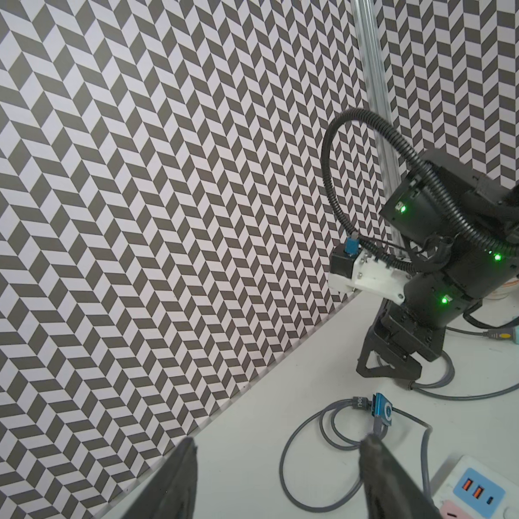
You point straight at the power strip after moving 8.6 inches right and 9.2 inches down.
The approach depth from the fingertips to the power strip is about 4.4 inches.
